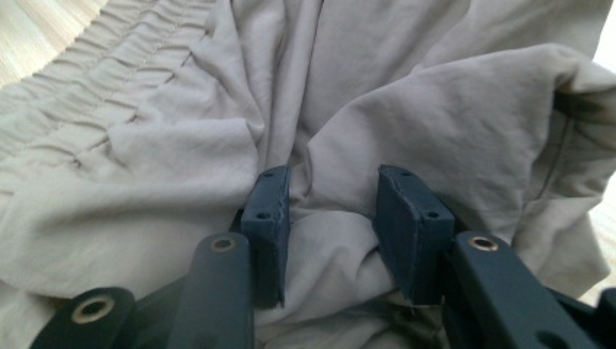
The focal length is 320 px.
Tell me how far into the scene the spot at 161,194 sits, measured from the camera.
Options: 4.8 inches | 3.4 inches
3.4 inches
Tell me how far into the scene the spot at 468,297 sits, measured from the camera.
Options: 0.7 inches | 1.0 inches | 1.6 inches | 2.4 inches
2.4 inches
Tell me how far into the scene the spot at 371,230 sits, measured from the camera.
Options: 2.3 inches | 6.2 inches | 3.8 inches | 1.4 inches
3.8 inches
Tell me how far into the scene the spot at 39,303 sits, measured from the camera.
Options: 7.0 inches | 1.7 inches | 0.9 inches | 3.5 inches
3.5 inches
Tell me how far into the scene the spot at 516,197 sits, measured from the camera.
Options: 2.2 inches | 3.4 inches
3.4 inches
